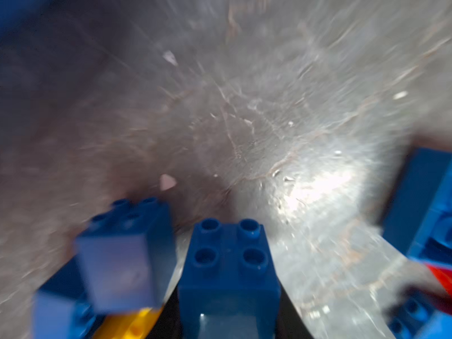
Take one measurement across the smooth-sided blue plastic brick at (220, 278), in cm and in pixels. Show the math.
Real size ≈ 3.2 cm
Opposite edges: (180, 278), (277, 278)
Apparent size = 277 − 180 = 97 px
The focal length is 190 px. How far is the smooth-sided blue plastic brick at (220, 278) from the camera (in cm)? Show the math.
Depth = focal length × real size ÷ apparent size = 190 × 3.2 ÷ 97 = 6.3 cm
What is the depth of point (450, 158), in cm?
8.1
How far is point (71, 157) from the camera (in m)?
0.107
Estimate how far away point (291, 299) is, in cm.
12.5
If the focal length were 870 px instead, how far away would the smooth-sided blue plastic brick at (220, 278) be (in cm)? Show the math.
Depth = focal length × real size ÷ apparent size = 870 × 3.2 ÷ 97 = 28.7 cm
